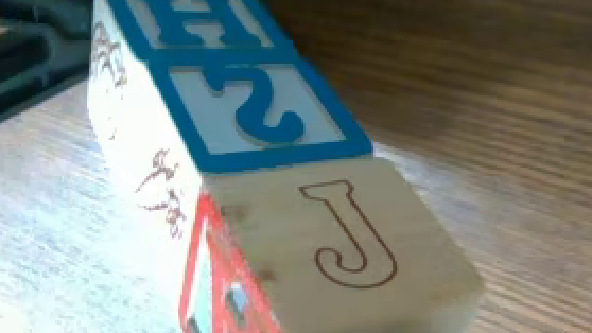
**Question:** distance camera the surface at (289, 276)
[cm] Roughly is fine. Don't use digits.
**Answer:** nine centimetres

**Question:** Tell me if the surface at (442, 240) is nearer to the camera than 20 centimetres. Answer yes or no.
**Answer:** yes

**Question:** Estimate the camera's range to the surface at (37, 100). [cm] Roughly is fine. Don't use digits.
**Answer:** fifteen centimetres

